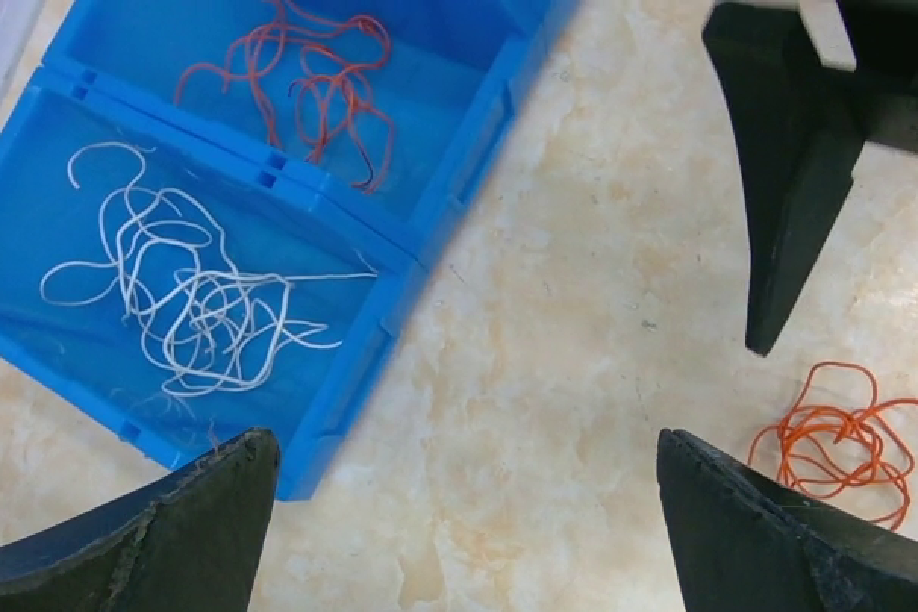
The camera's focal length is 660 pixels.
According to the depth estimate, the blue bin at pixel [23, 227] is 15.4 inches from the camera.
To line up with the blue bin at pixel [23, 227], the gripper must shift left.
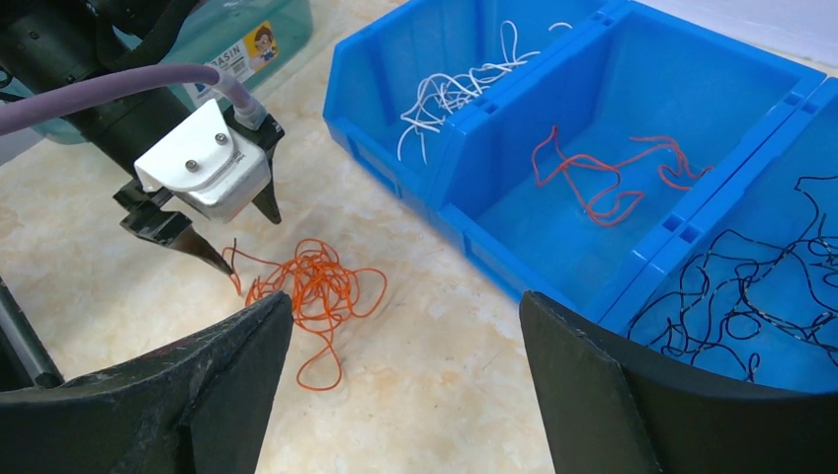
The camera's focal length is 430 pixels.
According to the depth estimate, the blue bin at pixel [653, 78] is 14.4 inches from the camera.
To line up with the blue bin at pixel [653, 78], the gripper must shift right.
